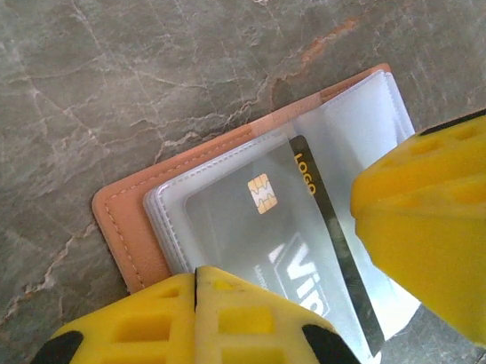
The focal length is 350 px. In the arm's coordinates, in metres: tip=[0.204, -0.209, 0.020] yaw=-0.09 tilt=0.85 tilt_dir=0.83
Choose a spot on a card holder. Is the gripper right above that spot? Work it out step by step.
Card holder: pixel (124, 232)
Spot straight below the gripper: (180, 281)
Error right in the picture: about -0.018 m
Error up in the picture: about 0.014 m
Picture right, in the arm's axes = (cos(yaw), sin(yaw)) = (cos(-0.09), sin(-0.09)) = (0.996, -0.090)
Picture up, in the arm's axes = (-sin(yaw), cos(yaw)) = (0.090, 0.996)
Move = error right * picture right + error up * picture up = -0.018 * (0.996, -0.090) + 0.014 * (0.090, 0.996) = (-0.017, 0.016) m
Target = tip + move = (0.204, -0.209) + (-0.017, 0.016) = (0.187, -0.193) m
Distance to move = sqrt((-0.017)^2 + 0.016^2) = 0.023 m
Lined up (within 0.02 m)? 0.023 >= 0.02, so no
